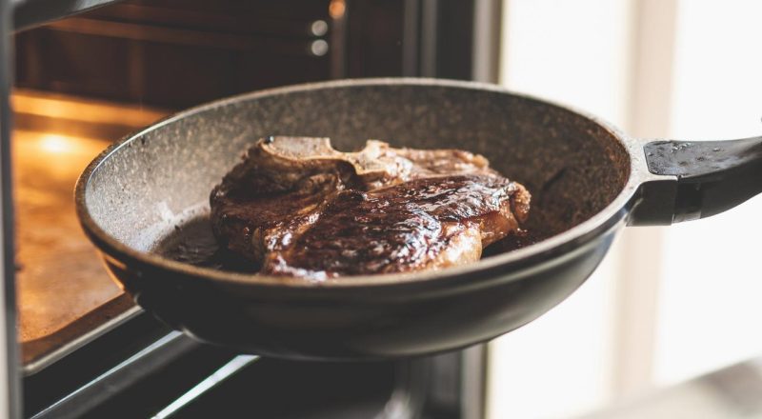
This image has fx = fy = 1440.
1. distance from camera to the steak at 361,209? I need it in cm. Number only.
76.7
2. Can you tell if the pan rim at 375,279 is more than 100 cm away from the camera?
no
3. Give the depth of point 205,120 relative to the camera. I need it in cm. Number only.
86.9
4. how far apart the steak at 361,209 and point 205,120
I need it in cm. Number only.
15.0
